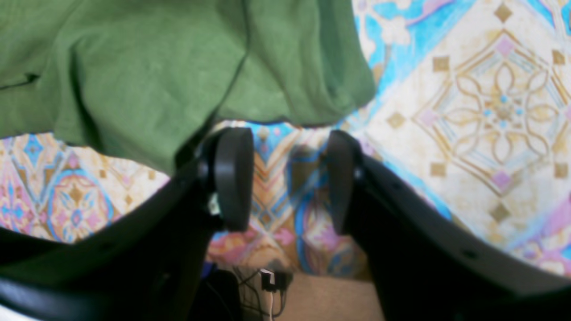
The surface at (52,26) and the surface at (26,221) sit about 19.2 cm from each other.
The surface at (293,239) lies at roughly 15.6 cm from the camera.
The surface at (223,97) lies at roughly 15.5 cm from the camera.
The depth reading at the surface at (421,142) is 12.9 cm.
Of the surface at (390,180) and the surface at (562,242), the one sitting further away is the surface at (562,242).
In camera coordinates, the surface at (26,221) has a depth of 24.4 cm.
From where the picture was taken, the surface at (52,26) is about 20.1 cm away.
